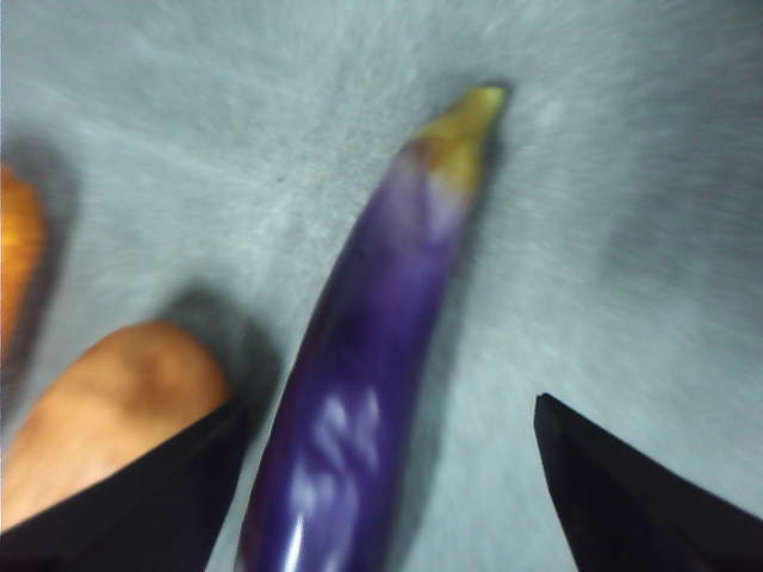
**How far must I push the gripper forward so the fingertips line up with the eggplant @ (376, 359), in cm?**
2.3 cm

